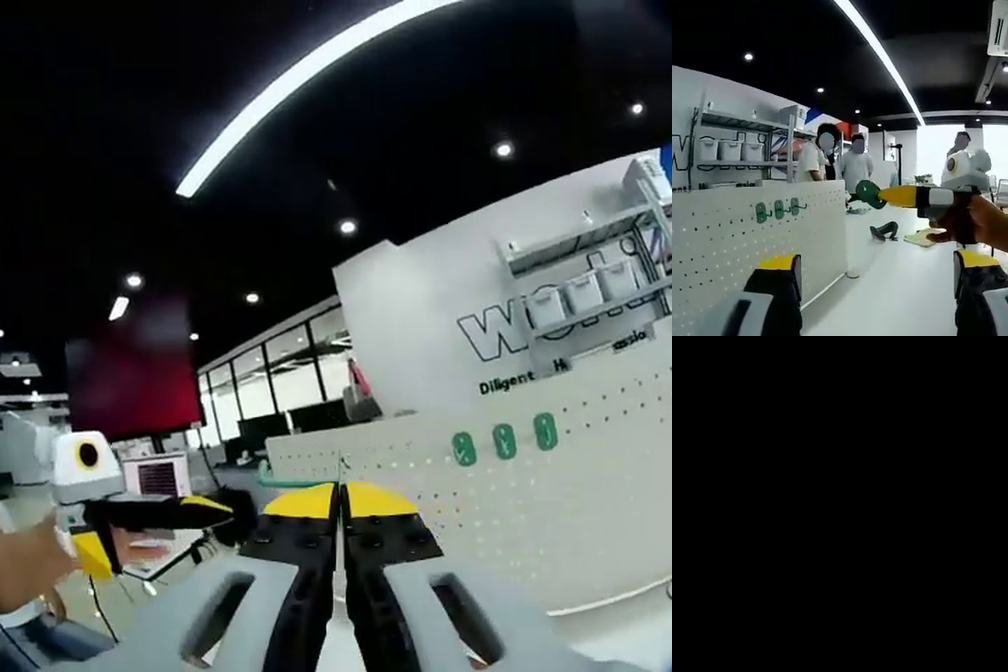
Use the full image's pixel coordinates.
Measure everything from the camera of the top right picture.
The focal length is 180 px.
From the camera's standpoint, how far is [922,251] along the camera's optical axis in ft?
2.438

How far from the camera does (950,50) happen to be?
1.964 meters

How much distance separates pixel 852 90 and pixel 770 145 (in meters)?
2.230

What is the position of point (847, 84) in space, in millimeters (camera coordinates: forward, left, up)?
(3582, -96, 1795)

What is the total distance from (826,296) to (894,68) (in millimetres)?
2605

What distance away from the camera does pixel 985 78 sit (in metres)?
2.322

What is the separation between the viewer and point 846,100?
14.553 feet

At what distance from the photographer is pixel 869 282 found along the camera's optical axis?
1.809 ft

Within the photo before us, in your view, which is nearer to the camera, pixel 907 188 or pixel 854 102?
pixel 907 188

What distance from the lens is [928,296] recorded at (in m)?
0.408

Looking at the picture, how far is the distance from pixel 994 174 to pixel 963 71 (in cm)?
360.0

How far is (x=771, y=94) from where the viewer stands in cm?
305.5

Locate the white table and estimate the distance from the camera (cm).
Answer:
(894, 302), 41.6 cm

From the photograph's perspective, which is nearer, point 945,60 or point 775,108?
point 945,60

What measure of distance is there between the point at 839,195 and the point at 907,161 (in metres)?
5.678

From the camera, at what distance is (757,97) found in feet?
9.191

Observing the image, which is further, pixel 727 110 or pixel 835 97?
pixel 835 97

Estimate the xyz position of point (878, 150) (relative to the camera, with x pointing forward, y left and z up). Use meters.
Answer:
(6.147, -1.308, 0.610)
